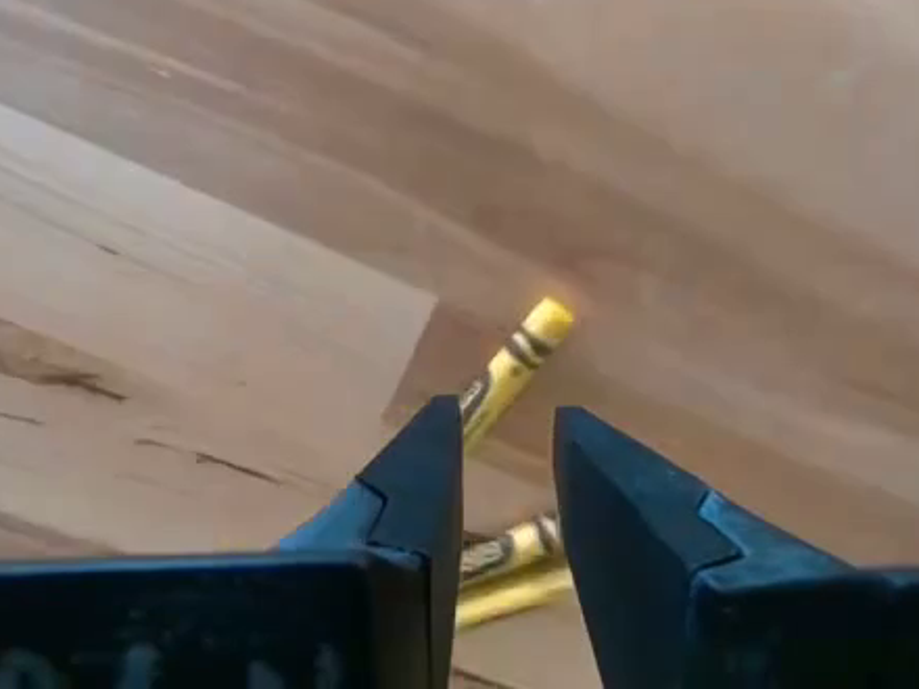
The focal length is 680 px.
To be in line with the yellow crayon located at x=491, y=393, the fingertips should slide 3 millimetres to the left.
